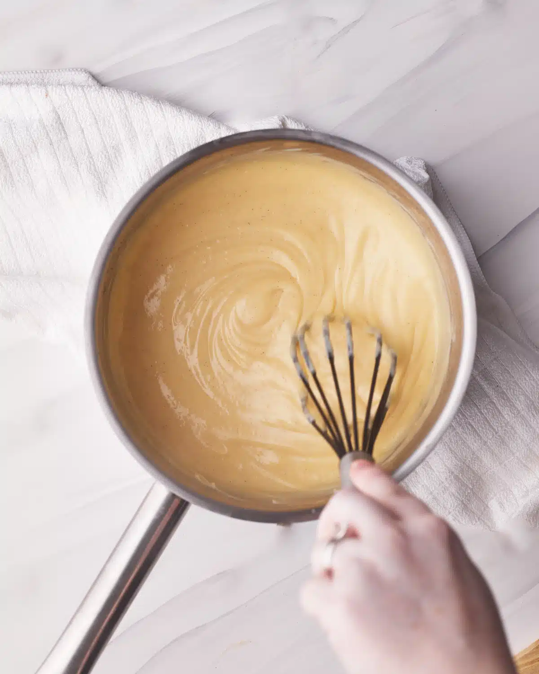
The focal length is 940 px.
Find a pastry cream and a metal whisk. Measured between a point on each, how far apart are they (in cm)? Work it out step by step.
Pastry cream: at (253, 307), depth ≈ 49.7 cm
Metal whisk: at (329, 420), depth ≈ 49.9 cm
Gap across the image ≈ 7.3 cm
Depth gap = 49.9 − 49.7 = 0.2 cm
Distance = √(gap across the image² + depth gap²) = √(7.3² + 0.2²) = 7.3 cm
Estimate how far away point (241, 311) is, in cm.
49.7
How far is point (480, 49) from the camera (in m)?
0.531
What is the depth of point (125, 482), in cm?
53.4
